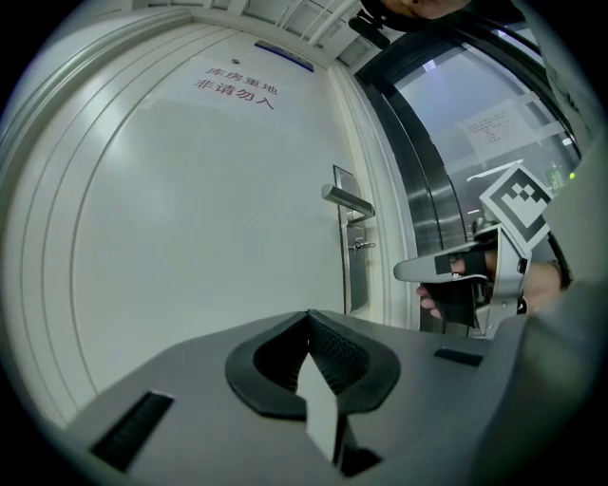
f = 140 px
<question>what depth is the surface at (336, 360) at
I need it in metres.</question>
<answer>0.071 m</answer>
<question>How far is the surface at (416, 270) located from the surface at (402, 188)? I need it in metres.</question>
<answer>0.476 m</answer>
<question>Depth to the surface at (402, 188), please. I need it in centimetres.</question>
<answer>46.2 cm</answer>
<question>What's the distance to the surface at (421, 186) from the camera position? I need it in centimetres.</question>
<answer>50.2 cm</answer>
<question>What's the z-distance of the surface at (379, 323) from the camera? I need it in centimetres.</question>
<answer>28.2 cm</answer>
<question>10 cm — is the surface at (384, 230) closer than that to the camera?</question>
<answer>No</answer>
